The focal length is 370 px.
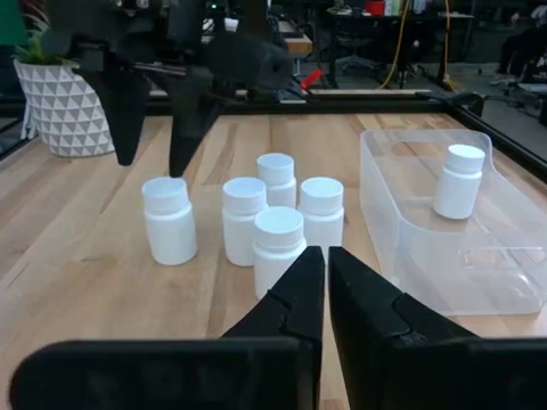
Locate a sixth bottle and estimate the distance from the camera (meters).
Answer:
(459, 180), 0.354 meters

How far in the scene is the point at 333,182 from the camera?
0.311m

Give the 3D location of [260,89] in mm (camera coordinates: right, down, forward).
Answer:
(-8, -77, 249)

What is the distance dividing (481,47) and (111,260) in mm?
5303

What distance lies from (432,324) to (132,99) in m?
0.302

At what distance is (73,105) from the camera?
50.8 cm

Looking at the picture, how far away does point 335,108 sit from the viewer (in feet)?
2.397

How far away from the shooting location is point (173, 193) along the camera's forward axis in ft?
0.999

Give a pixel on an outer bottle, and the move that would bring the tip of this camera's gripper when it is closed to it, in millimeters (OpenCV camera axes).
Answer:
[169, 220], offset (-103, -6, 202)

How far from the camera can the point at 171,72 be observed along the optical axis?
0.884ft

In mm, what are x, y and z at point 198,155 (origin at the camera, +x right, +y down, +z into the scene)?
(-108, -73, 553)

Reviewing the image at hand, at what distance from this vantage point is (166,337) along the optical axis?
0.266 metres

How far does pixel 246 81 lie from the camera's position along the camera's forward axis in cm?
23.9

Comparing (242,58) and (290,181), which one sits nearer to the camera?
(242,58)

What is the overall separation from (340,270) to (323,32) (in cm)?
471.2

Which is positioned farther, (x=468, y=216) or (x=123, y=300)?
(x=468, y=216)

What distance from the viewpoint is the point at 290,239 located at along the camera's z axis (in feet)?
0.849

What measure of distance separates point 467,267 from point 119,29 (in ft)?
0.954

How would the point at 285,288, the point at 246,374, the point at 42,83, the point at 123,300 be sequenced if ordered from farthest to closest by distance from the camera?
the point at 42,83
the point at 123,300
the point at 285,288
the point at 246,374

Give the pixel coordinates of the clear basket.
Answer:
(505, 273)
